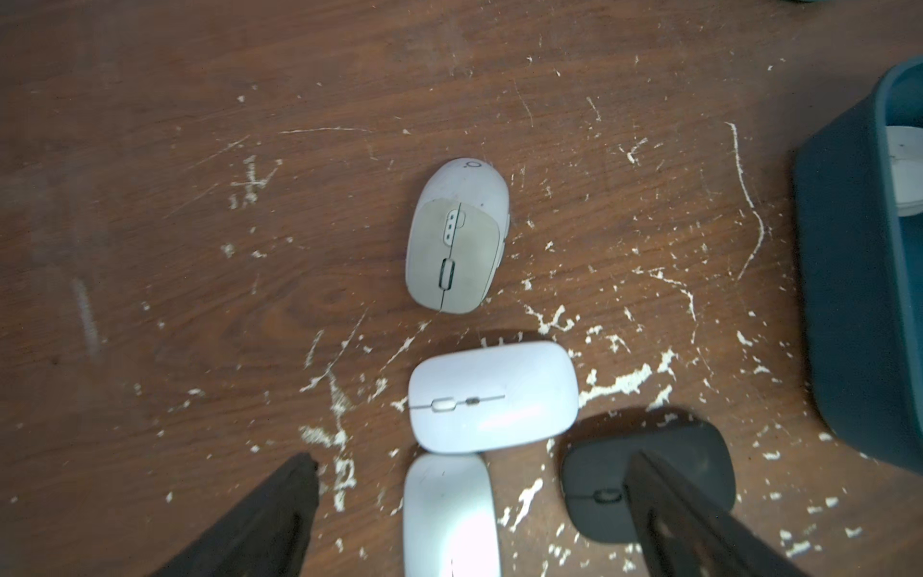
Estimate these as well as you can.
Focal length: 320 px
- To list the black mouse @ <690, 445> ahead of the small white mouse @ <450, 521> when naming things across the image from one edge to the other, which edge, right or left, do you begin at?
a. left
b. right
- b.
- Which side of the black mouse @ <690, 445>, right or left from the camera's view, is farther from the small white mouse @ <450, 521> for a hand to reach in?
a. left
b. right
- b.
